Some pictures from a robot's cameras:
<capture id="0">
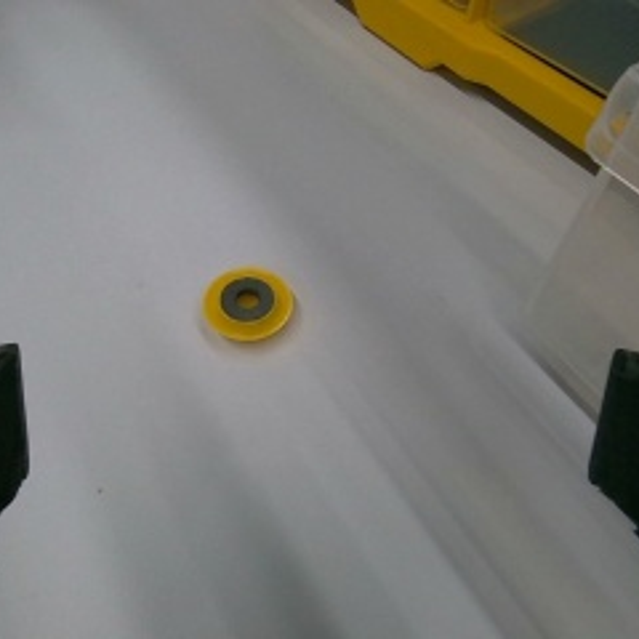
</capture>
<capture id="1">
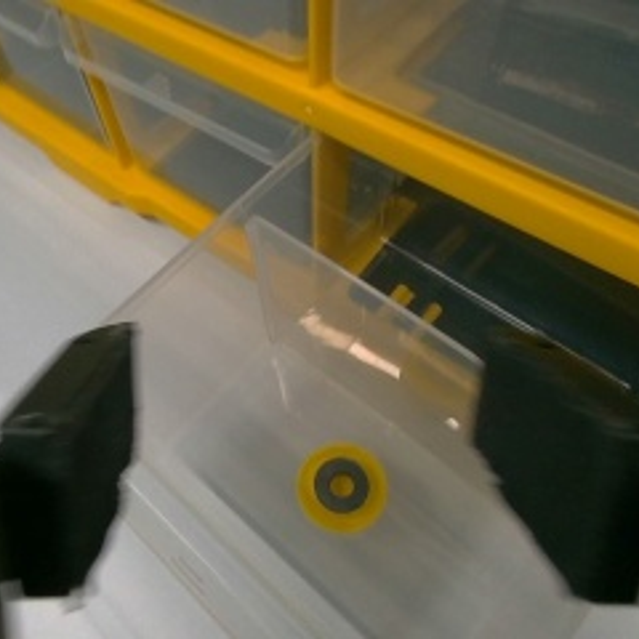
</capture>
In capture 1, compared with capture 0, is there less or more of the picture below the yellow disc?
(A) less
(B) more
A
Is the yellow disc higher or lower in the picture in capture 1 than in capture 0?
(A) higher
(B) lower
B
